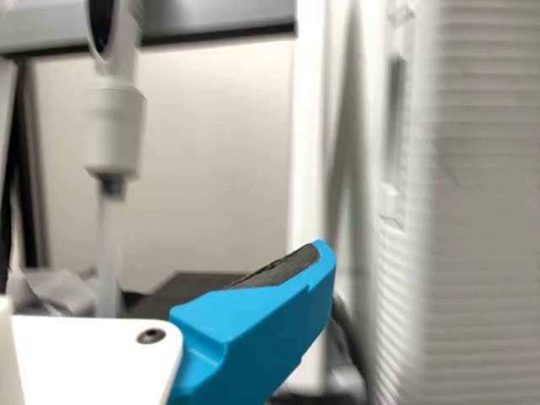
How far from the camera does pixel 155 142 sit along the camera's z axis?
32.27 inches

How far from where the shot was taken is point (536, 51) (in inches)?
6.81

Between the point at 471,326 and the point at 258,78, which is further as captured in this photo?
the point at 258,78

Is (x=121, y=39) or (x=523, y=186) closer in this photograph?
(x=523, y=186)

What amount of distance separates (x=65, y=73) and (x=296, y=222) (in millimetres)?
843

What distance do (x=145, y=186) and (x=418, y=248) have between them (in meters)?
0.748

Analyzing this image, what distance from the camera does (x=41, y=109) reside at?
86.6cm

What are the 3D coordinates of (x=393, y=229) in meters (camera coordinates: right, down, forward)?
(0.068, 0.015, 0.202)

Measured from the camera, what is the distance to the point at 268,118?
2.475ft

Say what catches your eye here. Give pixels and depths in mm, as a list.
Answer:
- pipette (114, 134): 249 mm

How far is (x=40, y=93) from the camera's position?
2.820ft

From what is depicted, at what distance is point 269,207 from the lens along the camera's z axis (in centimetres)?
79.1

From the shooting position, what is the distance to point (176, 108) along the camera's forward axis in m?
0.796

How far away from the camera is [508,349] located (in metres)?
0.195

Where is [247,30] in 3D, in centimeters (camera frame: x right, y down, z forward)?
(-1.6, -12.5, 26.9)

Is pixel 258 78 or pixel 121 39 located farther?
pixel 258 78

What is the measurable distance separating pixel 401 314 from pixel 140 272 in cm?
78.1

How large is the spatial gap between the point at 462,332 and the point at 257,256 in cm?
63.4
